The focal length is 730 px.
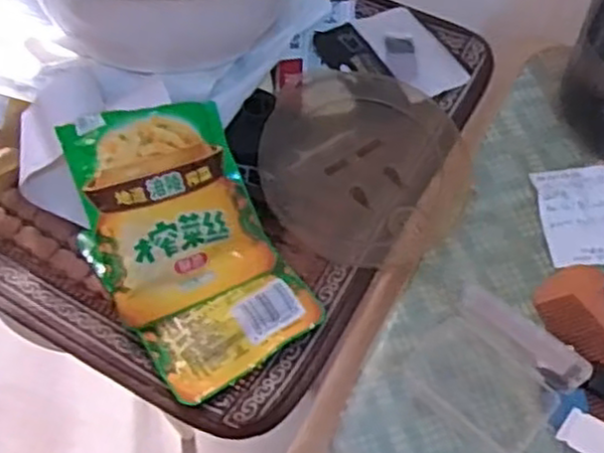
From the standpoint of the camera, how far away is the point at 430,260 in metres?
0.505

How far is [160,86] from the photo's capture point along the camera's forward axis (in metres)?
0.501

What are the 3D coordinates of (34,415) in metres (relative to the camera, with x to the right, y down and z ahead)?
(-0.342, 0.242, 0.933)

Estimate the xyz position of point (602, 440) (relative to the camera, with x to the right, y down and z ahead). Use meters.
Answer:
(0.173, 0.124, 0.424)

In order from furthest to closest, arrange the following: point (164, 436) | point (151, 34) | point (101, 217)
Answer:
1. point (164, 436)
2. point (151, 34)
3. point (101, 217)

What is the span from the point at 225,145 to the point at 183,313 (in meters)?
0.118

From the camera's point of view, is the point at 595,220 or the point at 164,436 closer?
the point at 595,220

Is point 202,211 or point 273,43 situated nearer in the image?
point 202,211

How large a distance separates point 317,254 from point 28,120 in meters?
0.211

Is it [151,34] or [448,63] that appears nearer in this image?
[151,34]

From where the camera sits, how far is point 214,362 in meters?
0.448

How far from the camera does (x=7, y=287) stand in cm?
48.3

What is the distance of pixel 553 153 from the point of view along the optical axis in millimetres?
540

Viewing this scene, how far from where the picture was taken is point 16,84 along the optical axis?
0.497 meters

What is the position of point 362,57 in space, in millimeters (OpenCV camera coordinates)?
(46, -130, 563)

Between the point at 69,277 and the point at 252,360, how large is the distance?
139 mm

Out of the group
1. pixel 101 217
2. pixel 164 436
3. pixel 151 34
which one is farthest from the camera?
pixel 164 436

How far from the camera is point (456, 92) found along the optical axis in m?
0.563

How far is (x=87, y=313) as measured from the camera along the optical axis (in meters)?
0.477

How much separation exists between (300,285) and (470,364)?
118mm

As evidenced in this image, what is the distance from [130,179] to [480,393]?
0.259m

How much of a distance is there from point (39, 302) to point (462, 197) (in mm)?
299

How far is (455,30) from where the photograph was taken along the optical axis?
1.963 ft
